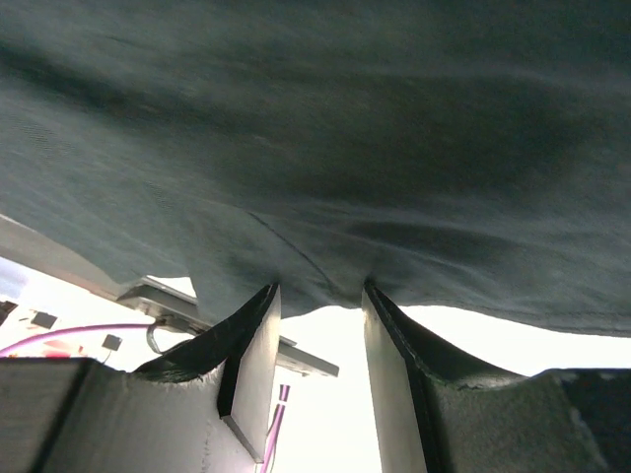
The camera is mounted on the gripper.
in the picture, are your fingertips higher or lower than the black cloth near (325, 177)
lower
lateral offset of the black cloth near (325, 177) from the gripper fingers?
right: 2 mm
